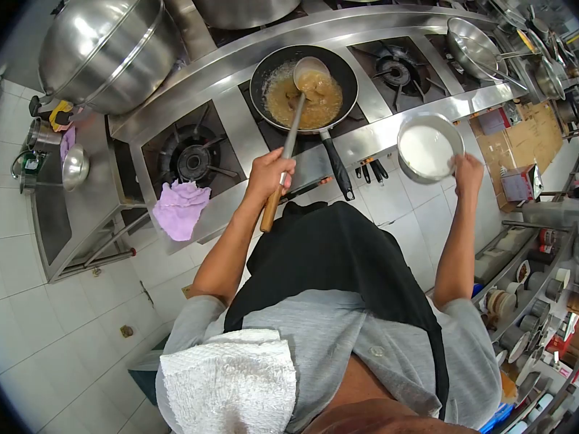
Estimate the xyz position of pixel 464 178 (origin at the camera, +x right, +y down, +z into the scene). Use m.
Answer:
(0.327, -0.073, 0.318)

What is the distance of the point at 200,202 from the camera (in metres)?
0.599

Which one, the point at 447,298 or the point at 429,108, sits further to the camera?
the point at 429,108

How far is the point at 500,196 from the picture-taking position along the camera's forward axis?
4.030 feet

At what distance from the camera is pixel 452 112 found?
586mm

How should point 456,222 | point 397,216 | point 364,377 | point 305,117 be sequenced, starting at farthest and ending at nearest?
point 397,216 > point 305,117 > point 456,222 > point 364,377

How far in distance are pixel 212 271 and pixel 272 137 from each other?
1.319 feet

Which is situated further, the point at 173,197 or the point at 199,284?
the point at 173,197

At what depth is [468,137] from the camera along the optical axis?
4.142 feet

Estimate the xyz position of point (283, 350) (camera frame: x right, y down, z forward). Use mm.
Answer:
(-6, 106, 154)

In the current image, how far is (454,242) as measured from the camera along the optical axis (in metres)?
0.330

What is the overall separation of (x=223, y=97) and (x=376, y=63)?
0.541 meters

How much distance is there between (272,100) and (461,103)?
683 mm

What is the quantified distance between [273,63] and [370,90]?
0.308 metres

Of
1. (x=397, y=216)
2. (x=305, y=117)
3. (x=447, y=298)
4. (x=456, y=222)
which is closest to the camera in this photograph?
(x=447, y=298)

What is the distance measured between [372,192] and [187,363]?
1.323 meters

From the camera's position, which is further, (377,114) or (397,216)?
(397,216)

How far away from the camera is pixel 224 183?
24.21 inches

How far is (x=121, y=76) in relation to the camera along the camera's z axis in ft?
1.386

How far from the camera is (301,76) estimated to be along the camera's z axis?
54.0 cm

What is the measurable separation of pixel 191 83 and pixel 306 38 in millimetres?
420

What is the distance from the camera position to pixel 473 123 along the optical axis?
1.232 metres

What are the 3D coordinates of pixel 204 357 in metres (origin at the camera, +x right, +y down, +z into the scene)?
(-0.068, 0.110, 0.140)
